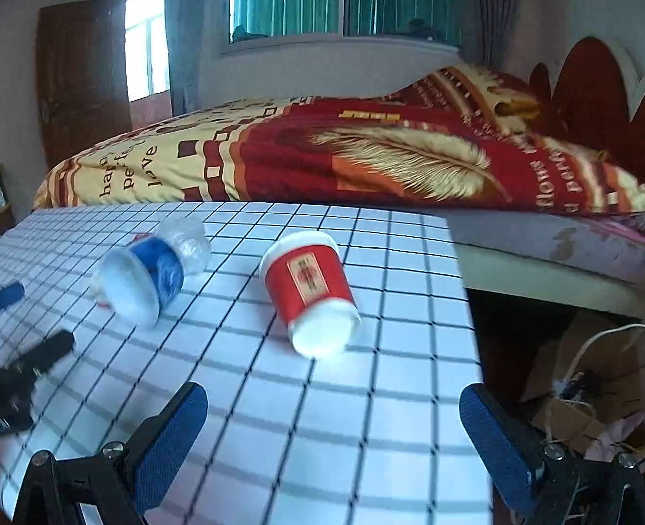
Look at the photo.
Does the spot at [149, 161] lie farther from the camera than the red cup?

Yes.

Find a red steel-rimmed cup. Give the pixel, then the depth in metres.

Can't see any red steel-rimmed cup.

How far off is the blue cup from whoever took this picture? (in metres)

0.222 m.

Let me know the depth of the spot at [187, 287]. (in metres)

0.304 m.

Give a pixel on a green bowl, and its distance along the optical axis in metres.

Not in view.

